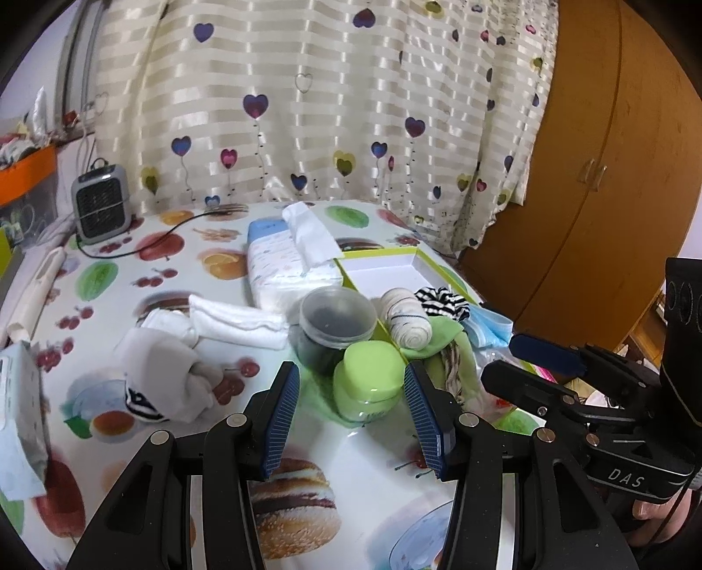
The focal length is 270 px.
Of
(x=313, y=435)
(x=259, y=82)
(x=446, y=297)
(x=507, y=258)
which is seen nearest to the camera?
(x=313, y=435)

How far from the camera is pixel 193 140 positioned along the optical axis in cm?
44.2

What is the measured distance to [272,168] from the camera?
0.61 meters

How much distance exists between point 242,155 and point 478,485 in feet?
2.27

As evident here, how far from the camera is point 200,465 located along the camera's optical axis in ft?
0.20

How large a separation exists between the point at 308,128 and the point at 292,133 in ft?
0.14

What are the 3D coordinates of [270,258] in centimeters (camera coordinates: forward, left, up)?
(27.0, 8.2, 4.0)

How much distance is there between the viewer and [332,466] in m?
0.19

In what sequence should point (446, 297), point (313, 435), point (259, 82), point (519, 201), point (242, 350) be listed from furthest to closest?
point (519, 201) → point (259, 82) → point (446, 297) → point (242, 350) → point (313, 435)

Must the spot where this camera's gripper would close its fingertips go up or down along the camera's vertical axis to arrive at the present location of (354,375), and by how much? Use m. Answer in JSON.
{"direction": "down", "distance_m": 0.022}

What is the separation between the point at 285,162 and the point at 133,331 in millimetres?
586

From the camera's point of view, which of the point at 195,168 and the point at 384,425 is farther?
the point at 195,168

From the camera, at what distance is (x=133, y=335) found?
0.15 meters

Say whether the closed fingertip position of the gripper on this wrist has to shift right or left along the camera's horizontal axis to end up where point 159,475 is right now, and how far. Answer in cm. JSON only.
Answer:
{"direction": "left", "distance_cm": 5.0}

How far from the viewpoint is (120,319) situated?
0.23 m

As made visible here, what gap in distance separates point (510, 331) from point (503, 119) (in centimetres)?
83.7

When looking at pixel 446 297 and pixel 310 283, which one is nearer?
pixel 310 283

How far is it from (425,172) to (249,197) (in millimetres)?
546

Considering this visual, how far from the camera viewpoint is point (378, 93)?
1.743 ft

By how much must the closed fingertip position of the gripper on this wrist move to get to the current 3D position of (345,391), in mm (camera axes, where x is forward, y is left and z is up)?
(66, 3, -36)

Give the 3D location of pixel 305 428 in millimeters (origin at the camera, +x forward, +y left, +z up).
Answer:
(208, 38, -110)

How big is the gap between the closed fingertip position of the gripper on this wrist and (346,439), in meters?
0.12

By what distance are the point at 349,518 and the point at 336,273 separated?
0.23 meters

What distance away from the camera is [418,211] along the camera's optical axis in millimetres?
890

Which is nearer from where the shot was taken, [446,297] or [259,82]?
[446,297]

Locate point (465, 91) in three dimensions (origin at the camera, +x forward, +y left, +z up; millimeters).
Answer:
(608, -363, 648)

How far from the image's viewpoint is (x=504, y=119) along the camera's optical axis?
67.1cm
